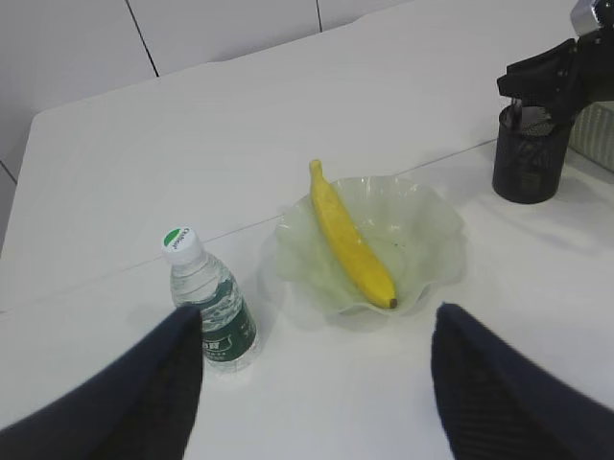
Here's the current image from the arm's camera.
(1) Do you know how far the fingertips are from the bottle, in centimeters? Number only.
Solution: 32.2
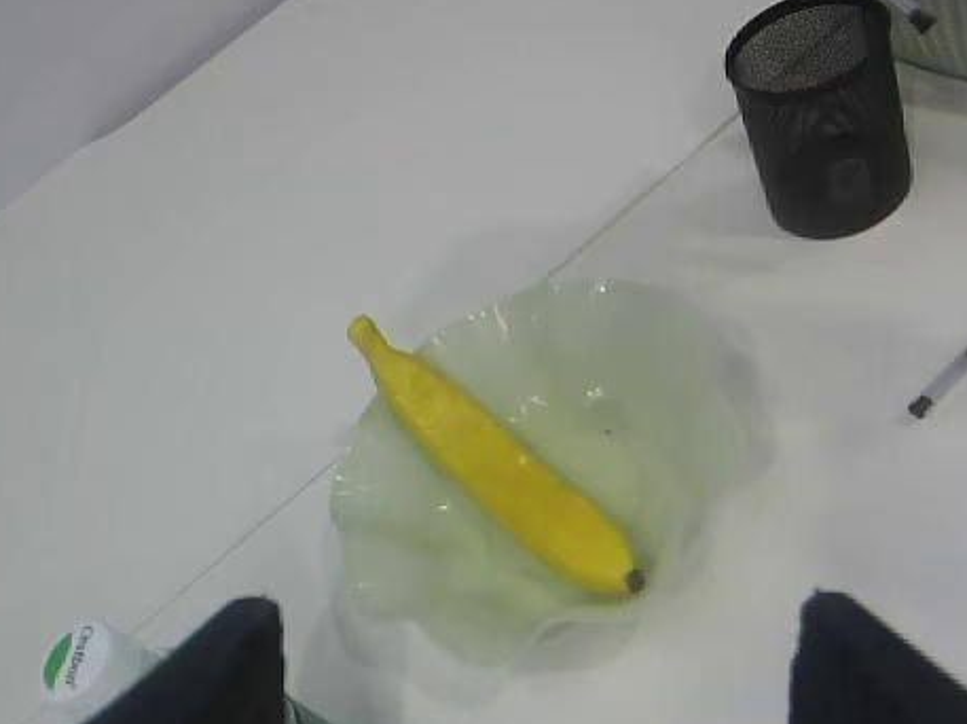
(2) Do you know how far the fingertips are from the plate seen at (684,399), in centimeters? Number only.
Solution: 42.0
